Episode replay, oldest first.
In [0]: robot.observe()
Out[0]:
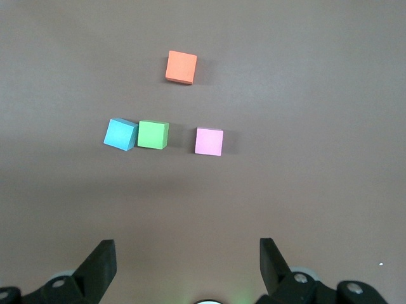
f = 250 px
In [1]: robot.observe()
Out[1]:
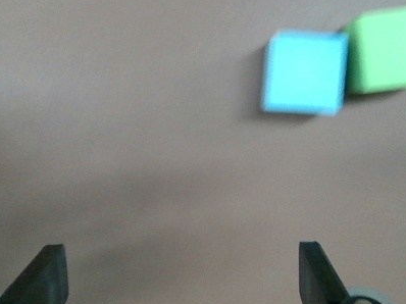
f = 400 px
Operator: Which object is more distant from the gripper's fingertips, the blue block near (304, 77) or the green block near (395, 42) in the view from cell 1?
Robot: The green block.
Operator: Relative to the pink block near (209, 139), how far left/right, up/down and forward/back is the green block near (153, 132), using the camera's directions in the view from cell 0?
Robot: 132 millimeters left; 15 millimeters up; 5 millimeters back.
